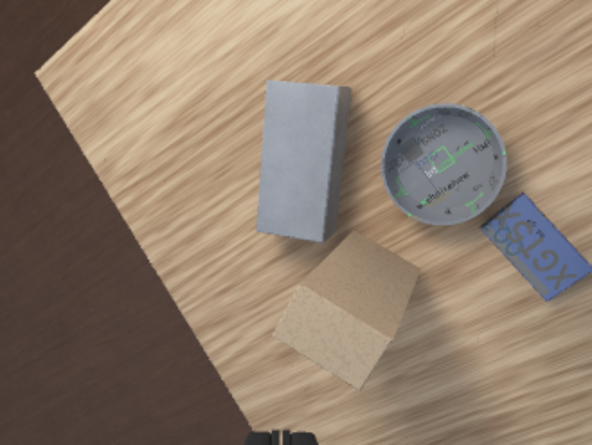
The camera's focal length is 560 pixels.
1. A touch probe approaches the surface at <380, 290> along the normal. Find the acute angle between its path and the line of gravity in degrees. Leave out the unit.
90
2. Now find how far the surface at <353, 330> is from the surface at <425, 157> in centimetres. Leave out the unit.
12
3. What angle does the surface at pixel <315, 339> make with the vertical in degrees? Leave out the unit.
90
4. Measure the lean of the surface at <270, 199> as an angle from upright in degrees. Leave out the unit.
90
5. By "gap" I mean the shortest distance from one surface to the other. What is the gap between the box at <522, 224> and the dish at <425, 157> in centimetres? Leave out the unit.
1
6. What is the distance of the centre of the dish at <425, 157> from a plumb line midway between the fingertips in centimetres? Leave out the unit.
6
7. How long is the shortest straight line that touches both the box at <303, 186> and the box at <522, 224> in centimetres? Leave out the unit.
8
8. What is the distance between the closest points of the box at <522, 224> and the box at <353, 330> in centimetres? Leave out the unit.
4
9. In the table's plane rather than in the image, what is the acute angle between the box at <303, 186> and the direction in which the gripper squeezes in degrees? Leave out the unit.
86
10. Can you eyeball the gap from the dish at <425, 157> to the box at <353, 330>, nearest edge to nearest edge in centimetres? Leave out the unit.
3
